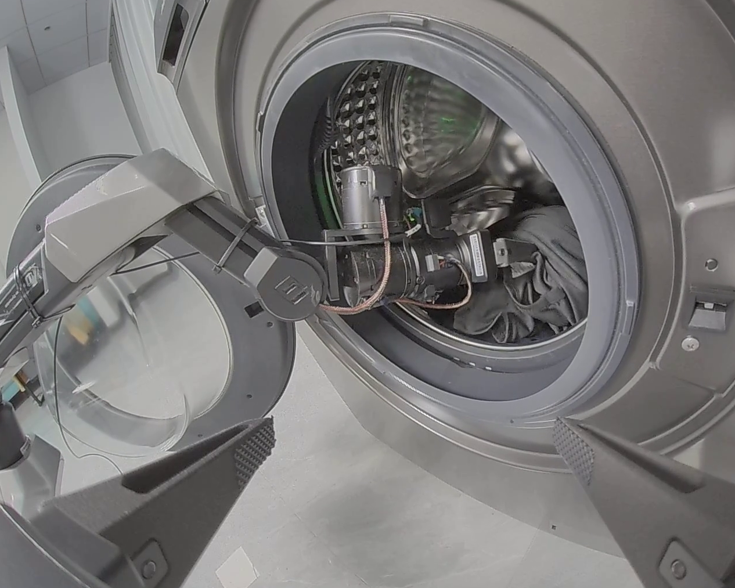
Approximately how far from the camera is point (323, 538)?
0.486 meters

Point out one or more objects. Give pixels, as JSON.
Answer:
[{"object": "dark garment", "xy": [535, 270]}]

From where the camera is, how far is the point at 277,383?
0.414 meters

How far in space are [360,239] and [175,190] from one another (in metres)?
0.152

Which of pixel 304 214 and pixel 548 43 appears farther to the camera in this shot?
pixel 304 214

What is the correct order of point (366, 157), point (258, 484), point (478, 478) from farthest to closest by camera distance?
1. point (258, 484)
2. point (478, 478)
3. point (366, 157)

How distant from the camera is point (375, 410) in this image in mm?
470

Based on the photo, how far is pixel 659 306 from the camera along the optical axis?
9.3cm

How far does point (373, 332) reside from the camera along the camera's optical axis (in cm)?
35.8

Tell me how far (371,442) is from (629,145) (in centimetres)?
68.7

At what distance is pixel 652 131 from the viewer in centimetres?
6.4

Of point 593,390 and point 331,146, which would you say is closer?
point 593,390

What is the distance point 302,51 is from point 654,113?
0.179m

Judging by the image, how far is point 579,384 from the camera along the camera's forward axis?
0.489ft

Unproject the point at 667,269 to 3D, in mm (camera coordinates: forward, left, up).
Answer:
(84, -118, 8)

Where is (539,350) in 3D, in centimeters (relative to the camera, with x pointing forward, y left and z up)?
(24.8, -15.6, -5.5)

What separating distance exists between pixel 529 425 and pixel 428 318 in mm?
184

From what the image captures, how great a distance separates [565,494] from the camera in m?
0.234
